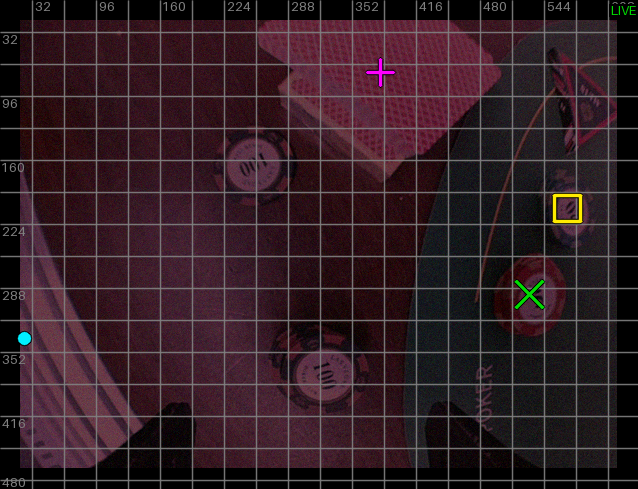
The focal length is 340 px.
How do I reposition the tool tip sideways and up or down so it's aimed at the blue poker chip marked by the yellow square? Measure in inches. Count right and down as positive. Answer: (5.6, -1.9)
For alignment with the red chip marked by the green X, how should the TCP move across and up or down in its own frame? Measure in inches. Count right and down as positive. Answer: (4.4, -0.3)
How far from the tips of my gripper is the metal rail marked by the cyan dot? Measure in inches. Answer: 8.1
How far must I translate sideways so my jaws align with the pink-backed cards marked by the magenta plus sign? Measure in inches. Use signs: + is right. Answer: 1.1
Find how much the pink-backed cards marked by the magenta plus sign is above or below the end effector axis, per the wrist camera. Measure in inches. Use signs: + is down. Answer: -4.1
